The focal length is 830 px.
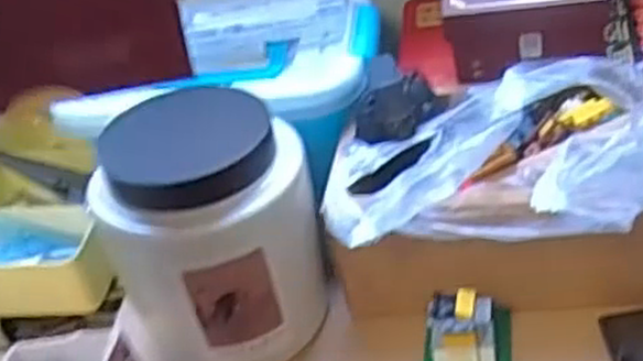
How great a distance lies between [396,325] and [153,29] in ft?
0.834

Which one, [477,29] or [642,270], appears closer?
[642,270]

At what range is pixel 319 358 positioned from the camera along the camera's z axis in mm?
488

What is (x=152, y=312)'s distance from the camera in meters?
0.477

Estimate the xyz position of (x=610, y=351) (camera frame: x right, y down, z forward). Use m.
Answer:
(0.154, 0.093, 0.432)

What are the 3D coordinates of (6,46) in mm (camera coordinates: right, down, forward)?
(-95, -42, 279)

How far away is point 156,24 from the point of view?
11.25 inches

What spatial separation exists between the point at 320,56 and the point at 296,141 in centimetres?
9.4

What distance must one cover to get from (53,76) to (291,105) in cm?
20.4

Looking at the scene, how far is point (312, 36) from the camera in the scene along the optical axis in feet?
1.814

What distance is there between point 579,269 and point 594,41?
5.61 inches

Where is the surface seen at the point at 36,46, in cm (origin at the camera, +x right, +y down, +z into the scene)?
(-8.8, -4.3, 28.2)

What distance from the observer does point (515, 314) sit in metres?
0.478

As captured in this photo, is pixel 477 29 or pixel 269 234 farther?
pixel 477 29

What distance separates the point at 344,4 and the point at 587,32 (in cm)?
16.2

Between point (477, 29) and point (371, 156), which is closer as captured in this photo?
point (371, 156)

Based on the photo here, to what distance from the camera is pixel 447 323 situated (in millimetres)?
420

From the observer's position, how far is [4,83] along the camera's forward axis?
0.289 meters

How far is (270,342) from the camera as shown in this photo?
1.545 feet

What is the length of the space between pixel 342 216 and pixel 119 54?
15.0 cm

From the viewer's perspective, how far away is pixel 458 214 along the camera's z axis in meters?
0.430
